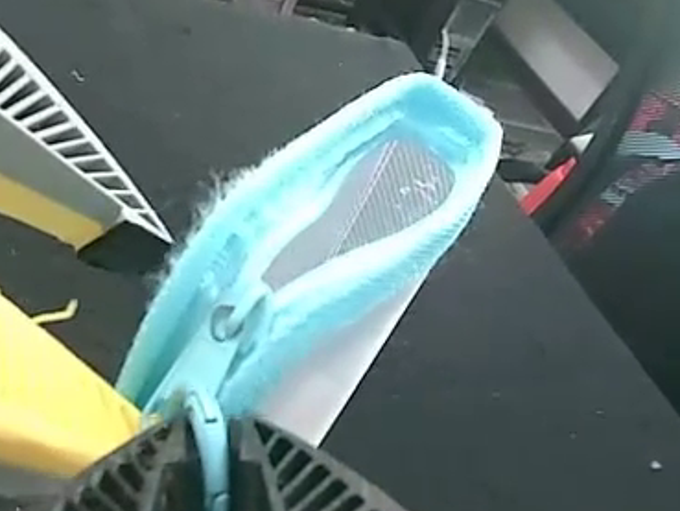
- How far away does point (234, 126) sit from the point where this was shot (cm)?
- 53.0 centimeters.
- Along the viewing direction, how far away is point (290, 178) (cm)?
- 16.5 centimeters.
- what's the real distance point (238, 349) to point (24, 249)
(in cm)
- 26.9 centimeters.
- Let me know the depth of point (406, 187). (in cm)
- 17.4 centimeters.
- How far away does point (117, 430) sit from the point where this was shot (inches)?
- 5.3 inches.
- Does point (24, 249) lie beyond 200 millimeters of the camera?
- Yes.
